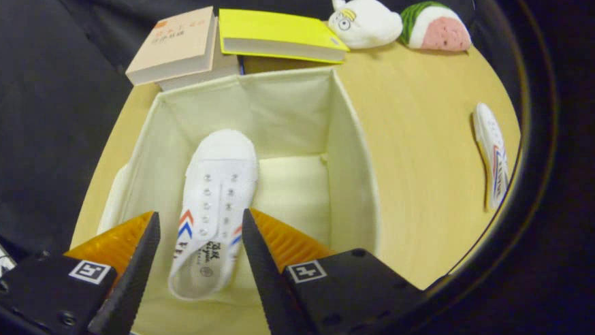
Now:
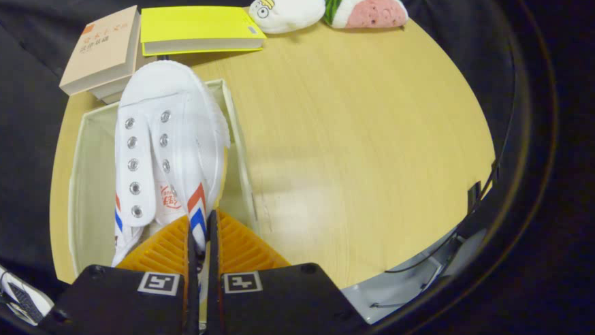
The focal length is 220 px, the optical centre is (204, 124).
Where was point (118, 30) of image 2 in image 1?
[195, 27]
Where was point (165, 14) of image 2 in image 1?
[243, 16]
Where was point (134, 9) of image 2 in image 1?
[210, 9]
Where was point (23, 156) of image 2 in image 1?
[67, 147]
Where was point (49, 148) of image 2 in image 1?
[97, 144]
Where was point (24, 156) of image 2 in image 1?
[68, 147]
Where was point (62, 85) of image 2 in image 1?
[128, 72]
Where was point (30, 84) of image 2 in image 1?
[89, 77]
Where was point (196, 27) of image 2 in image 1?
[280, 31]
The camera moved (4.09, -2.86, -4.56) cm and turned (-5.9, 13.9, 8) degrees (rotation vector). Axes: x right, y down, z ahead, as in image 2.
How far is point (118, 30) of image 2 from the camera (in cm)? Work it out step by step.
Match in image 1: (195, 27)
Lens distortion: too large to triangulate
Depth by eye ~ 42.8 cm
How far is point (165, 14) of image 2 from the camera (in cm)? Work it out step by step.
Match in image 1: (243, 16)
Lens distortion: too large to triangulate
Depth by eye ~ 44.0 cm
